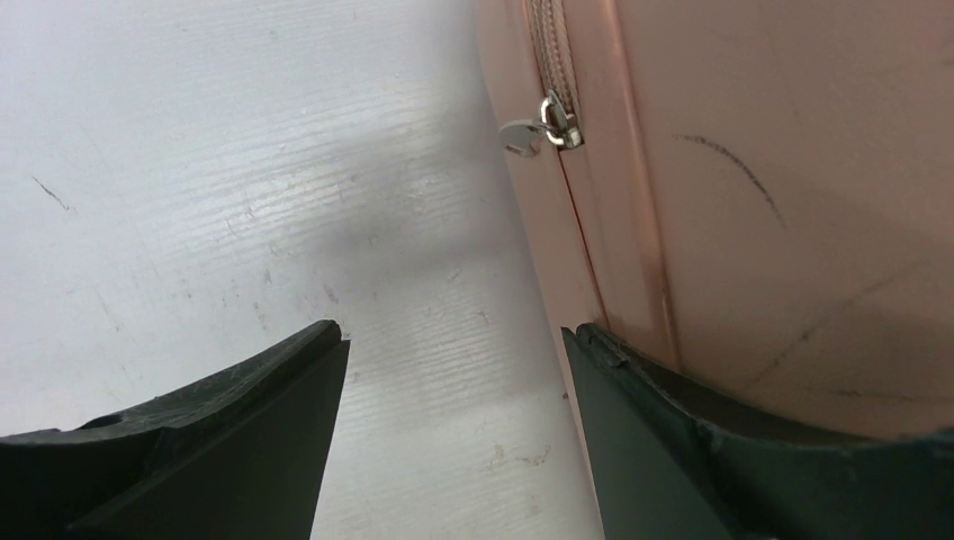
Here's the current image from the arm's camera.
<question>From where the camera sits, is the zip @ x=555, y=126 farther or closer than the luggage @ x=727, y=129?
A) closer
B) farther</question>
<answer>B)</answer>
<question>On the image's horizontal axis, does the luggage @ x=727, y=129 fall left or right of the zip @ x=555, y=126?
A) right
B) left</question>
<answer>A)</answer>
